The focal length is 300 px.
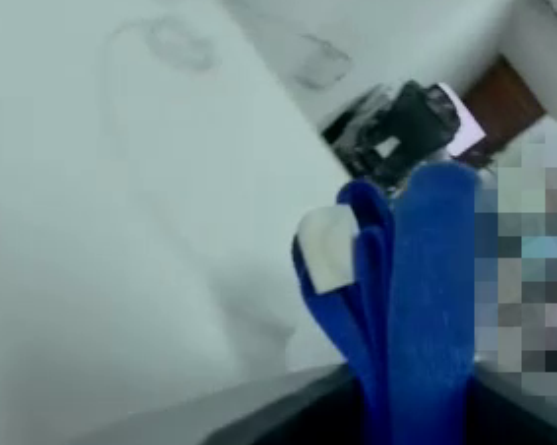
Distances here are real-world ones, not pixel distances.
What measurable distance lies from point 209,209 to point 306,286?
0.465 feet

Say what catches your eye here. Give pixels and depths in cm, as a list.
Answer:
- cloth [420,312]: 7.6 cm

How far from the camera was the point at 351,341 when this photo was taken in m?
0.088

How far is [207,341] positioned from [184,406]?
1.47 inches

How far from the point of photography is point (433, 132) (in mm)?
1628

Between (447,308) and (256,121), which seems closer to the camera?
(447,308)

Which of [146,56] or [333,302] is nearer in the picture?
[333,302]

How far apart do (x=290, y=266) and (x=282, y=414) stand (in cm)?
17.9

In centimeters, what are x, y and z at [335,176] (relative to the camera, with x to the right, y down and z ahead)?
(7.9, -6.7, 41.9)

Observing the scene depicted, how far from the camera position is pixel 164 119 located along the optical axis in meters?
0.249

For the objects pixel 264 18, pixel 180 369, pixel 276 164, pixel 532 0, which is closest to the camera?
pixel 180 369

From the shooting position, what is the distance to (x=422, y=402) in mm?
68

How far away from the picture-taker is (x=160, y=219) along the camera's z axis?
0.633 ft

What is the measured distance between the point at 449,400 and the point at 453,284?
0.035m

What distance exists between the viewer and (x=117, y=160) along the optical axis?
19.5cm

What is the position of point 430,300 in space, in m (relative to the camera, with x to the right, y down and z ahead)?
(0.042, 0.023, 0.076)

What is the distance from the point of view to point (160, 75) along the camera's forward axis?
0.279 meters

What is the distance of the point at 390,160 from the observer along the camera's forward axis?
1.872m
